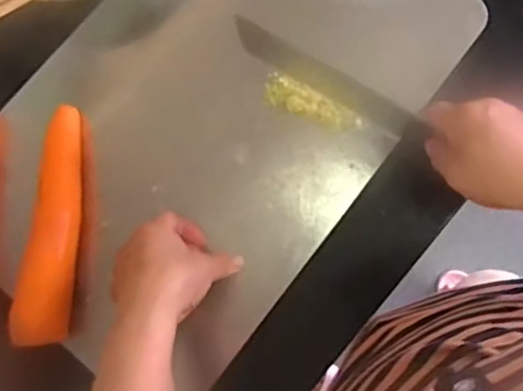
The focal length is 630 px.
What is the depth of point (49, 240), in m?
0.488
